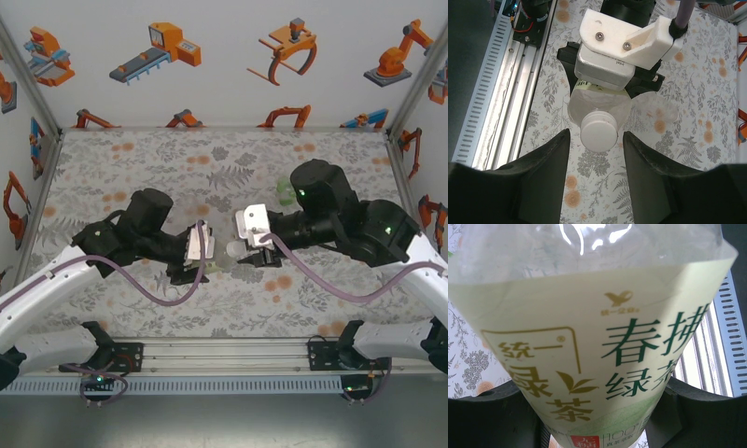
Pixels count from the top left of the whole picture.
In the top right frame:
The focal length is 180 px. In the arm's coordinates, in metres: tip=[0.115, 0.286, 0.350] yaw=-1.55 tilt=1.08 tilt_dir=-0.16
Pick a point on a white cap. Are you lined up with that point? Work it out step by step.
White cap: pixel (598, 131)
Spot straight below the gripper: (596, 134)
Error right in the image ≈ -0.001 m
Error up in the image ≈ 0.002 m
Image right, in the arm's axes = (cos(yaw), sin(yaw)) = (cos(-1.55), sin(-1.55)) = (0.021, -1.000)
Image up, in the arm's axes = (-sin(yaw), cos(yaw)) = (1.000, 0.021)
Move = error right × image right + error up × image up = -0.001 × (0.021, -1.000) + 0.002 × (1.000, 0.021) = (0.002, 0.001) m
New position = tip + move = (0.115, 0.286) + (0.002, 0.001) = (0.117, 0.287) m
Length of the move = √(0.002² + 0.001²) = 0.002 m
Lined up (within 0.02 m)? 0.002 < 0.02, so yes
